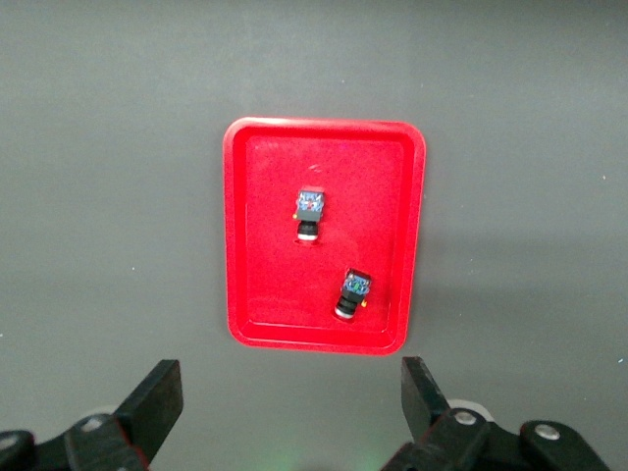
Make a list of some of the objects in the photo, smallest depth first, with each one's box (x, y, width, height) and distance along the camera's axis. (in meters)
small black electronic component: [293, 188, 32, 53]; 0.508 m
small black electronic component: [335, 269, 37, 50]; 0.535 m
red plastic tray: [224, 118, 202, 237]; 0.575 m

